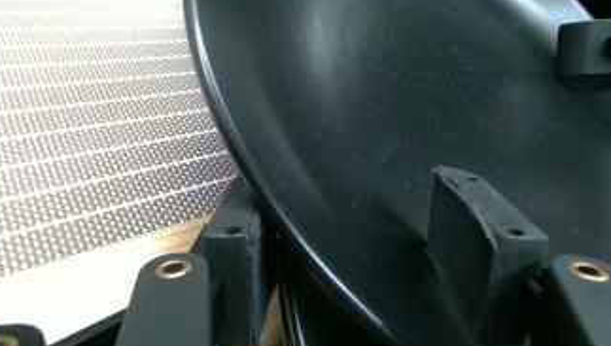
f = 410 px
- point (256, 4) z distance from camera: 10.9 cm
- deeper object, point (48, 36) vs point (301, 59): point (48, 36)
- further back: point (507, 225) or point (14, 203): point (14, 203)
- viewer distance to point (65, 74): 16.4 cm
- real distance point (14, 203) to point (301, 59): 9.4 cm
